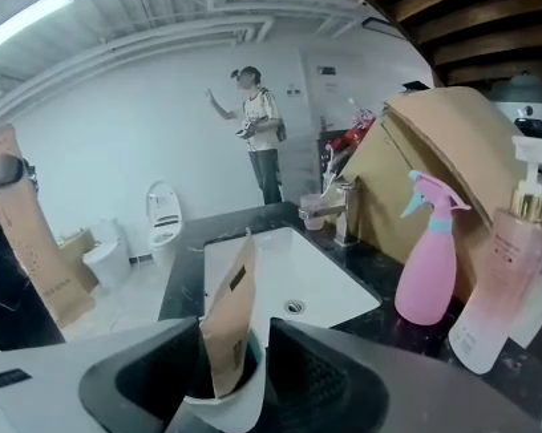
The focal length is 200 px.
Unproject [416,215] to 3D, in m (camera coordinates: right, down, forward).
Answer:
(0.261, -0.001, 0.329)

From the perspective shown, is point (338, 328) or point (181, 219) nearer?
point (338, 328)

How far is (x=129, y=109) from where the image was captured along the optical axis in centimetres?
180.1

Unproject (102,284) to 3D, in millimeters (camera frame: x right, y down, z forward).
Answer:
(-1863, 790, 1701)

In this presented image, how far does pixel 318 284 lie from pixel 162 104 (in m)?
2.455

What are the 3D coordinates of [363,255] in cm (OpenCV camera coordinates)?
(22.2, 9.2, 46.5)

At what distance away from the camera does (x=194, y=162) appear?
2216mm

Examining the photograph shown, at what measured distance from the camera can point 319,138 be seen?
2.718 feet

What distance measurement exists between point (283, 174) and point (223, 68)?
178.7 centimetres

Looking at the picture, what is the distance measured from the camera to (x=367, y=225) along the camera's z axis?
489mm

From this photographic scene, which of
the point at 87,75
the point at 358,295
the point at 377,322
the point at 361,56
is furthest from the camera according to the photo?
the point at 361,56

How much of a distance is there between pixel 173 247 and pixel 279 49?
282.3 cm

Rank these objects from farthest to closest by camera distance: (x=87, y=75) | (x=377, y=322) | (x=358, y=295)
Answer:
1. (x=87, y=75)
2. (x=358, y=295)
3. (x=377, y=322)

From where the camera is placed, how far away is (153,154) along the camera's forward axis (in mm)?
2029

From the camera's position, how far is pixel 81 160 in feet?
5.672

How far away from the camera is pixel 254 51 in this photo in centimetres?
209.6

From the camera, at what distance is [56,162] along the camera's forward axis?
1.603m

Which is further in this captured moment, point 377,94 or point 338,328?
point 377,94

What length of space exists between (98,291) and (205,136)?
88.51 inches

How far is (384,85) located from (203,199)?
3.347 metres

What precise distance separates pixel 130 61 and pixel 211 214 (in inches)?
85.01

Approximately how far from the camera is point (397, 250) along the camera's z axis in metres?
0.413

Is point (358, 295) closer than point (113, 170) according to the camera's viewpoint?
Yes
